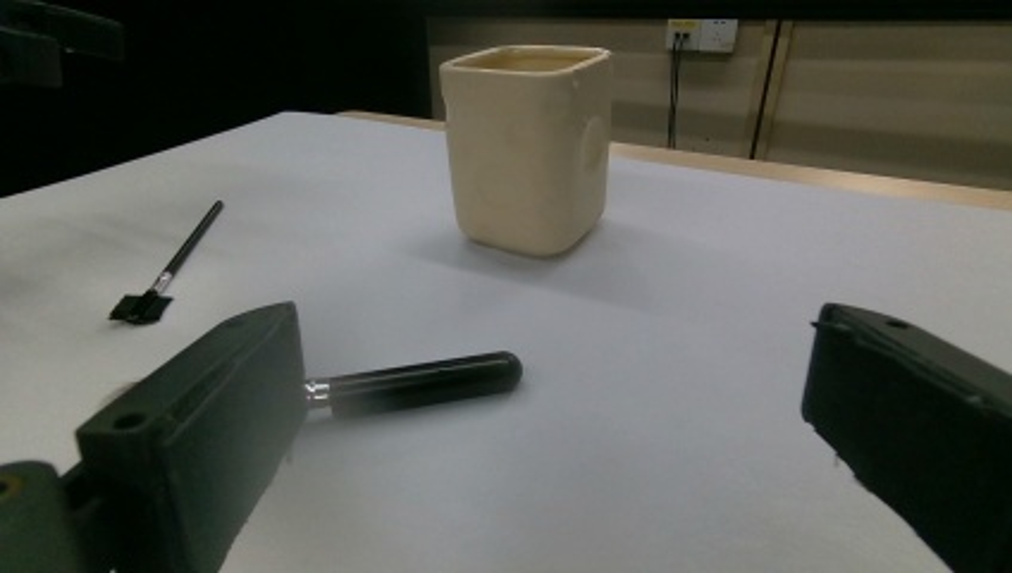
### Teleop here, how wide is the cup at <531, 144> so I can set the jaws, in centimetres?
9.6 cm.

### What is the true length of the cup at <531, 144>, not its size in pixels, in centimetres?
13.4 cm.

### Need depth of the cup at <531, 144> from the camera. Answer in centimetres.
27.2 cm.

